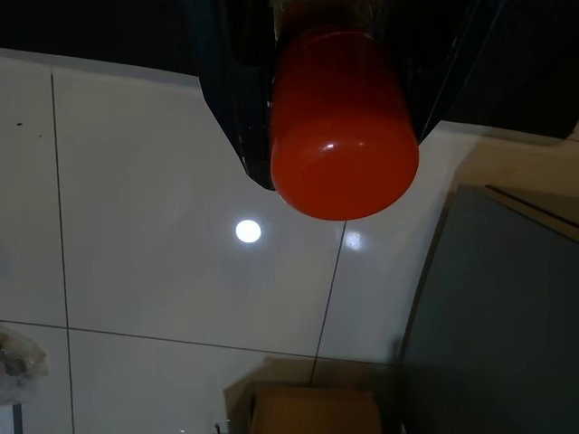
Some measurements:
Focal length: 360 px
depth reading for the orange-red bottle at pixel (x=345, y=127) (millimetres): 61
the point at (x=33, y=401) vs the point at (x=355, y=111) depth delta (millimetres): 796
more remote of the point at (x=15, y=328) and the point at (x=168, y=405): point at (x=168, y=405)
